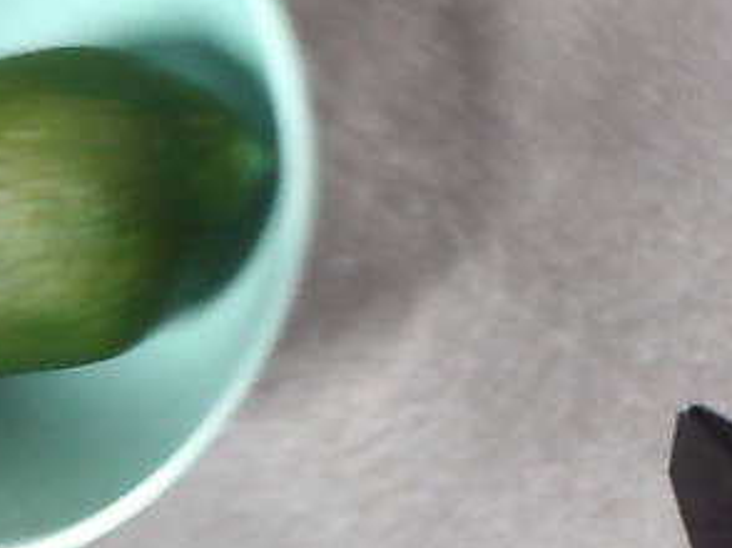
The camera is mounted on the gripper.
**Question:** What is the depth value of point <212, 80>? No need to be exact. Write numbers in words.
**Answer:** Twenty-one centimetres

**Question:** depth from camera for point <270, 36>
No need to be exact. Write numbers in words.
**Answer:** Sixteen centimetres

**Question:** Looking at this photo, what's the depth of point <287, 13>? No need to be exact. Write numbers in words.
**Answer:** Twenty-one centimetres

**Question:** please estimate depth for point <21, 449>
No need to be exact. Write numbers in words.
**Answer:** Nineteen centimetres

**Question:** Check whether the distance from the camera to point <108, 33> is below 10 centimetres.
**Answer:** No

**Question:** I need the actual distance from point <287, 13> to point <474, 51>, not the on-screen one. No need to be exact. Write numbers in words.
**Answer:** Four centimetres

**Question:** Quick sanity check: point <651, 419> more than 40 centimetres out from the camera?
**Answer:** No

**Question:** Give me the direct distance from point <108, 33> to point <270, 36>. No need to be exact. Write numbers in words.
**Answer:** Six centimetres

